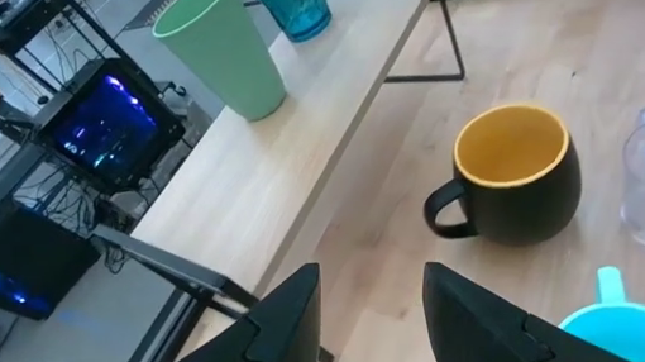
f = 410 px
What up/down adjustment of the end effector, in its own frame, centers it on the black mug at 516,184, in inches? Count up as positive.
-1.1
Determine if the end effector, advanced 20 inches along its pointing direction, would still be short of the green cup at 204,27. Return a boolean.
false
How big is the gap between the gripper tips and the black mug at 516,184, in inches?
9.2
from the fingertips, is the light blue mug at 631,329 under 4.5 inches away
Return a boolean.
false
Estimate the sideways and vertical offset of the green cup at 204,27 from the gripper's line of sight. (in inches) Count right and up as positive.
(-4.8, +3.4)
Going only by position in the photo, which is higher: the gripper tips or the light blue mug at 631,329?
the gripper tips
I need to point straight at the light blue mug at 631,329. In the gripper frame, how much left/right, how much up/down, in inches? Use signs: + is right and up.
(+7.0, -4.0)
